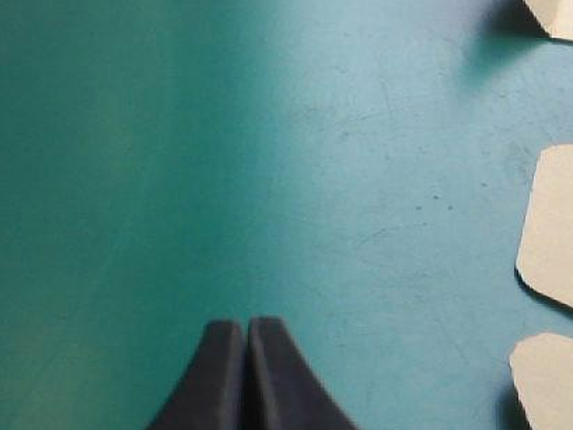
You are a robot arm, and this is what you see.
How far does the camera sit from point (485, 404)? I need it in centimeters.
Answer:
29.5 centimeters.
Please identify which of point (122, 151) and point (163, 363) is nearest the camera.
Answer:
Point (163, 363).
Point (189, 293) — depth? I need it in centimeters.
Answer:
34.3 centimeters.
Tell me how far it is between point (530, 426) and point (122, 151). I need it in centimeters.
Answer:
27.2 centimeters.
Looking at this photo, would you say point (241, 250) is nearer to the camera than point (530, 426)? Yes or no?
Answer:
No.
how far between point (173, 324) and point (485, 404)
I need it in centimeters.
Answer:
14.1 centimeters.
